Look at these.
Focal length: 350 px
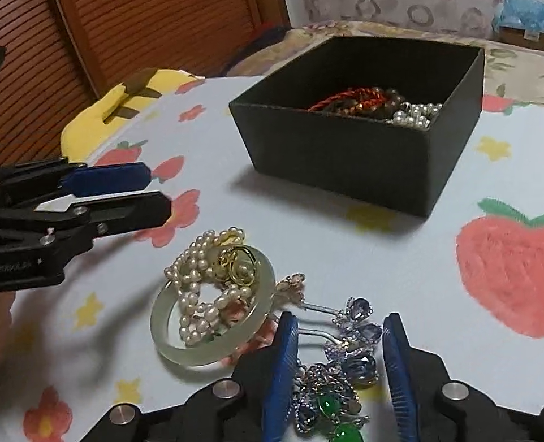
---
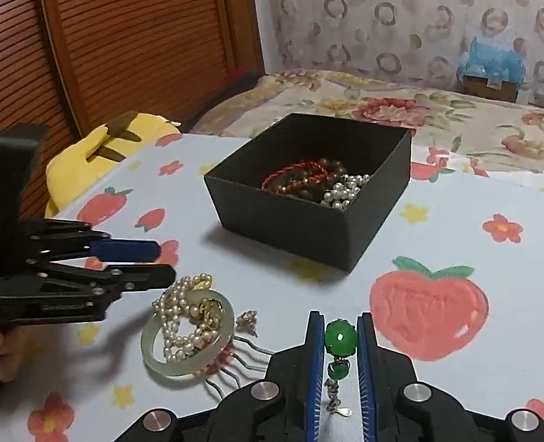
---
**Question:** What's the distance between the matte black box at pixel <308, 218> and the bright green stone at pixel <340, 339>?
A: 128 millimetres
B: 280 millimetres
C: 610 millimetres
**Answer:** A

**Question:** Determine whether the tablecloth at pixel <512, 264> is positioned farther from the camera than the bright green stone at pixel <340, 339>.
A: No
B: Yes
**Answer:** B

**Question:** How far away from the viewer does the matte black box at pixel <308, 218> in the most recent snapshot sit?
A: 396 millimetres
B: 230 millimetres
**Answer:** B

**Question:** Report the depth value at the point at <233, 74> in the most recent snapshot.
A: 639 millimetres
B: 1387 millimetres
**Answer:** B

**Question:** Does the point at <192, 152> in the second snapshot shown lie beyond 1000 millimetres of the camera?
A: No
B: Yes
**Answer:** A

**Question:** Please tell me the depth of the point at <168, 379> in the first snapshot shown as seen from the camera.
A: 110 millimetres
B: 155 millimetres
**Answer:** B

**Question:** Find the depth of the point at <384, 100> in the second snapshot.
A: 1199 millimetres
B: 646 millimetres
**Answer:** A

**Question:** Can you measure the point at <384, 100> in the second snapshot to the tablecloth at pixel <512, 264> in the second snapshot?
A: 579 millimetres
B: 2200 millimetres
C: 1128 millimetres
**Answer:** C

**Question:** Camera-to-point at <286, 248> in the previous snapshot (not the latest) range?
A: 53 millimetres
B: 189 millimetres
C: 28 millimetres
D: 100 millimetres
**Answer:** B

